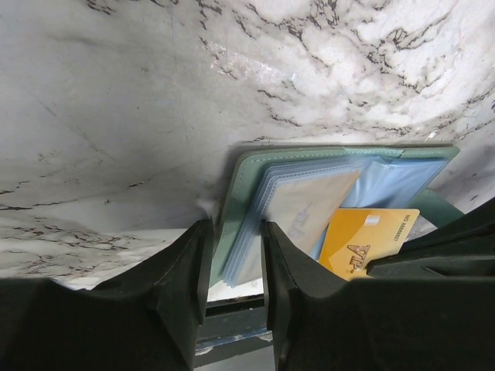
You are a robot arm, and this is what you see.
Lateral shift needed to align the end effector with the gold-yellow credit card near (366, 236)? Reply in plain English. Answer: With respect to the gripper tips, the lateral displacement of the gold-yellow credit card near (366, 236) is 8.4 centimetres right.
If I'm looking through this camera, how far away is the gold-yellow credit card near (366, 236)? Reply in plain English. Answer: Along the camera's viewing axis, the gold-yellow credit card near (366, 236) is 20.2 centimetres out.
